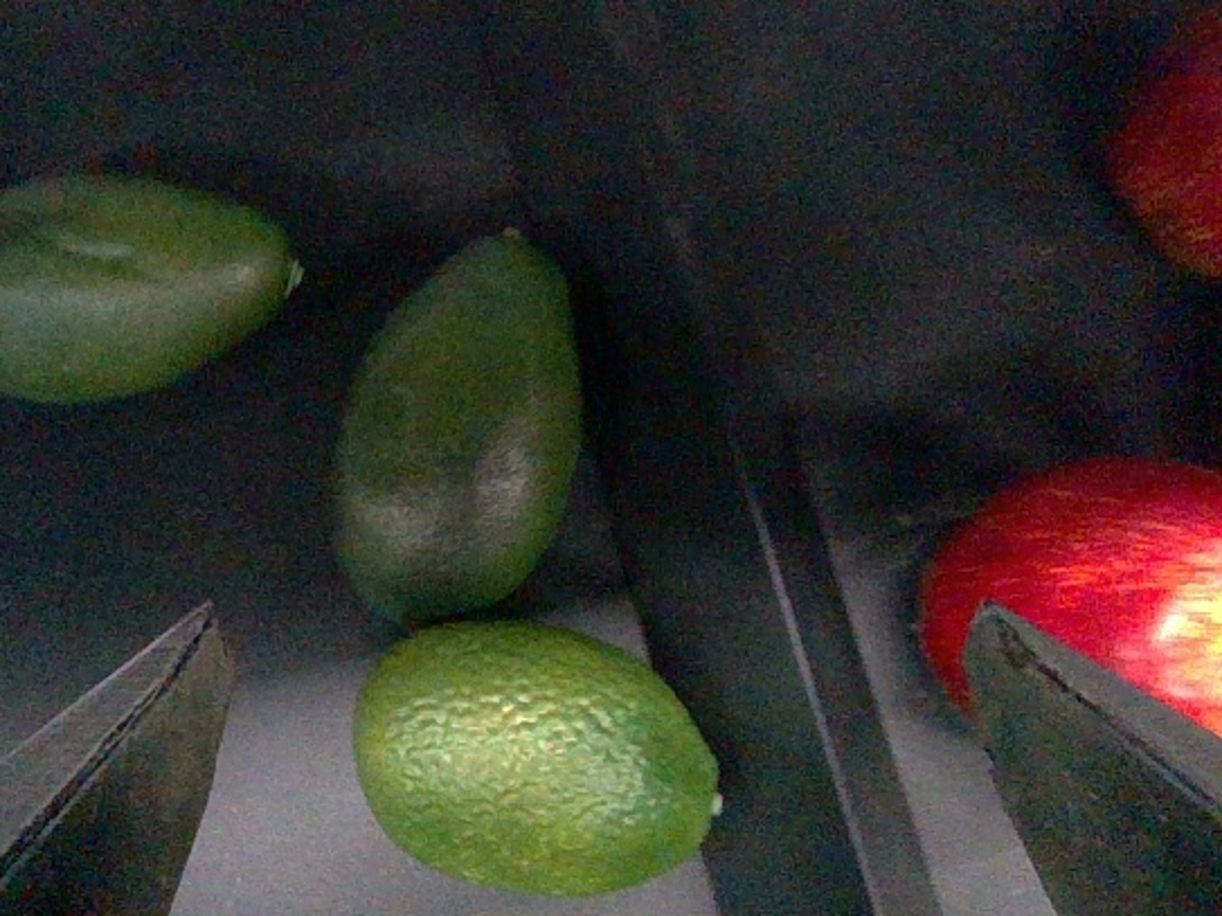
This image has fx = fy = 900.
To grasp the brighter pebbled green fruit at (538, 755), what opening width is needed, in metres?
0.054m

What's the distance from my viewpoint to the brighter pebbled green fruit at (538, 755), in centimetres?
17.7cm

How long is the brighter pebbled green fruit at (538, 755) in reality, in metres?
0.076m

